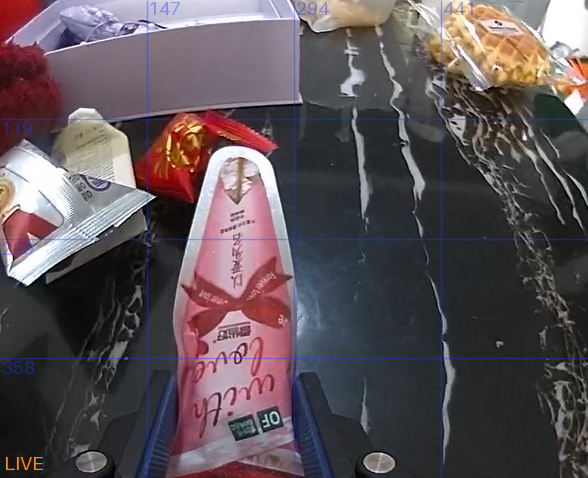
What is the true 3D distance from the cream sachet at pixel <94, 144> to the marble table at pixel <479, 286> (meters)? ~0.193m
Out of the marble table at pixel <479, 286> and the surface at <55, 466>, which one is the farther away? The marble table at pixel <479, 286>
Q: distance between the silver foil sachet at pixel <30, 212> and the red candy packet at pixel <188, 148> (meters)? ~0.080m
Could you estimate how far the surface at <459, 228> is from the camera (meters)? ~0.187m
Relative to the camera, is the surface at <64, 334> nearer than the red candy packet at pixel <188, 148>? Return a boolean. True
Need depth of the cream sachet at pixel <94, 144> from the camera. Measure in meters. ~0.187m
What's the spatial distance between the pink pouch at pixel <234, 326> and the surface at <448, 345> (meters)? ~0.080m
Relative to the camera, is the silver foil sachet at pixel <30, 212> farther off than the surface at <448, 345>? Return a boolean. False
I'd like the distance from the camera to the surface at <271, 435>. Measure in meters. ~0.104m
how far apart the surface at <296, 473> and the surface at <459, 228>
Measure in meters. ~0.136m
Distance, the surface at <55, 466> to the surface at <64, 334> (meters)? ~0.053m
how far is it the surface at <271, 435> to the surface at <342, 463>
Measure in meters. ~0.032m
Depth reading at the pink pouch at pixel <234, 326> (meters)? ~0.126m
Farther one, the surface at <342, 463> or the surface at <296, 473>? The surface at <296, 473>
